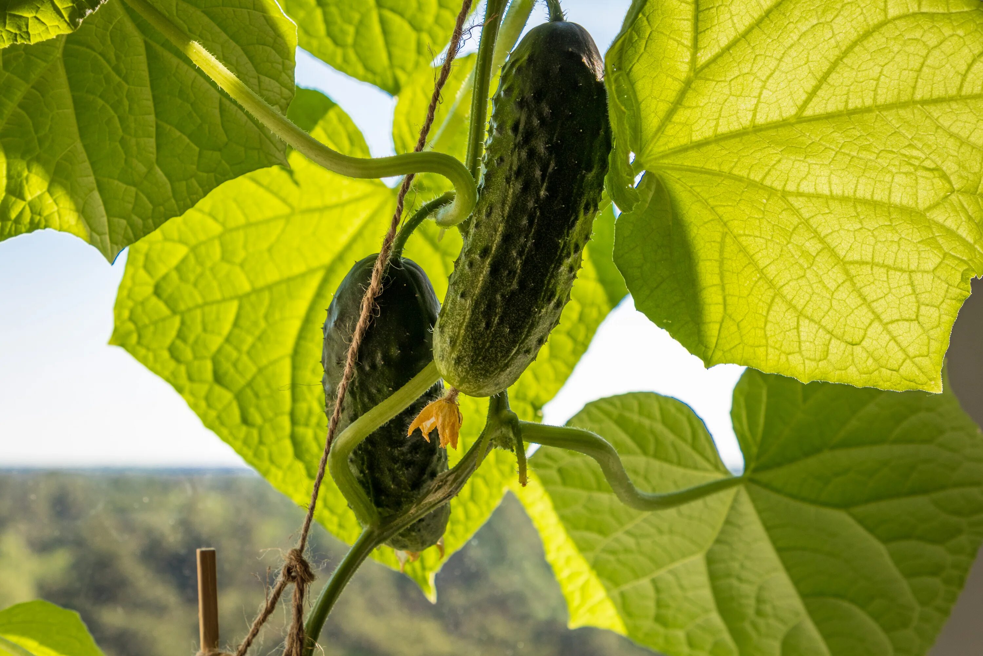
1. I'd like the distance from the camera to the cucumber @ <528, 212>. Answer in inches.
11.7
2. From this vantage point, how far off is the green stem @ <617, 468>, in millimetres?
342
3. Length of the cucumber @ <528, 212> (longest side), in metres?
0.100
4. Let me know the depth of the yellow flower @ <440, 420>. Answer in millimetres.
298
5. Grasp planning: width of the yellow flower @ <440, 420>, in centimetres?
1.5
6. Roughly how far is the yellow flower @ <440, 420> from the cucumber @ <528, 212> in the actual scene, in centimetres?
5.9
